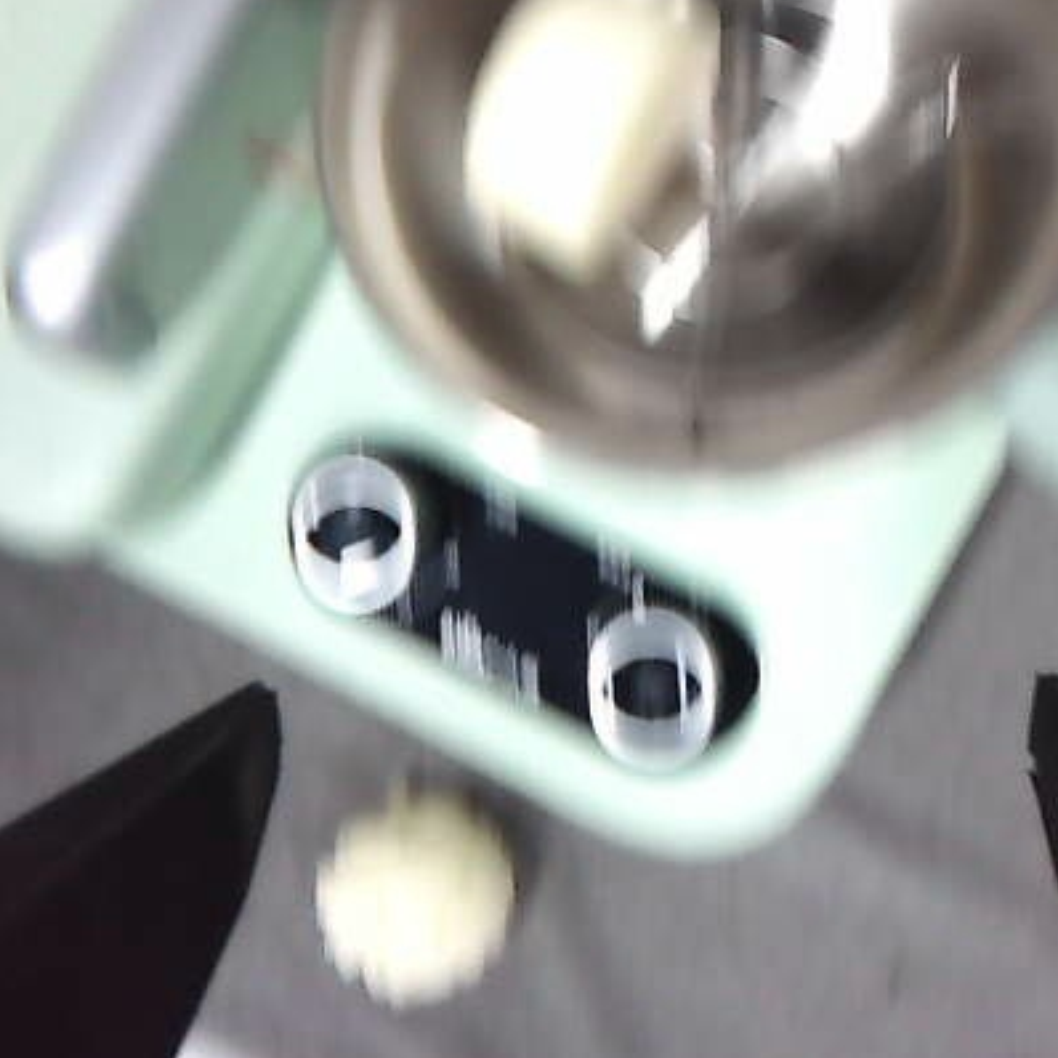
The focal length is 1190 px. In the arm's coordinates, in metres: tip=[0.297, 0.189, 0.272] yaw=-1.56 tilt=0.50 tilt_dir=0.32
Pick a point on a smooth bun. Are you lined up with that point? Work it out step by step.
Smooth bun: at (583, 102)
Where the gripper would land: (770, 621)
Error right in the picture ≈ -0.033 m
Error up in the picture ≈ 0.106 m
Picture right, in the arm's axes = (cos(yaw), sin(yaw)) = (cos(-1.56), sin(-1.56)) = (0.011, -1.000)
Picture up, in the arm's axes = (-sin(yaw), cos(yaw)) = (1.000, 0.011)
Move = error right * picture right + error up * picture up = -0.033 * (0.011, -1.000) + 0.106 * (1.000, 0.011) = (0.106, 0.034) m
Goal = tip + move = (0.297, 0.189) + (0.106, 0.034) = (0.403, 0.223) m
Length of the move = sqrt(0.106^2 + 0.034^2) = 0.111 m
Lined up (within 0.02 m)? 0.111 >= 0.02, so no
